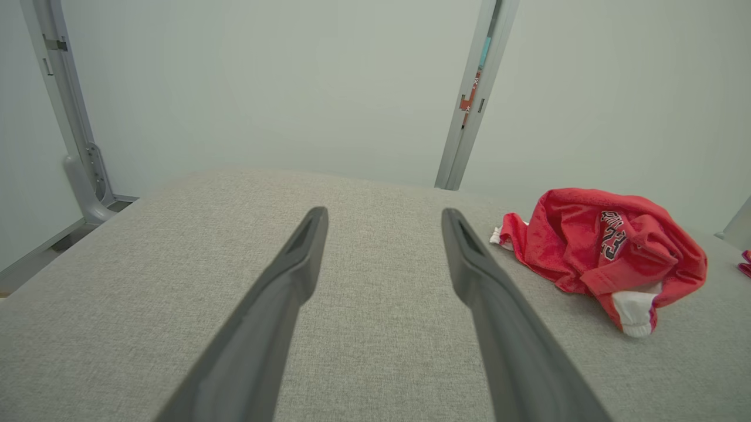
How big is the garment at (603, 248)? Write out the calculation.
Real size ≈ 11.3 cm
Endpoints: (574, 292), (639, 197)
Apparent size = sqrt((639 - 574)^2 + (292 - 197)^2) = 115 px
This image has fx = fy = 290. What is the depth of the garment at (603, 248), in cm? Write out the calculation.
Distance from the camera = focal length * real size / apparent size = 290 * 11.3 / 115 = 28.5 cm
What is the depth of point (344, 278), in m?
0.278
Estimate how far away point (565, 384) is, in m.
0.052
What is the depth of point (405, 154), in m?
0.793
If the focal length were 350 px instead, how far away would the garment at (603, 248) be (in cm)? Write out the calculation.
Distance from the camera = focal length * real size / apparent size = 350 * 11.3 / 115 = 34.4 cm
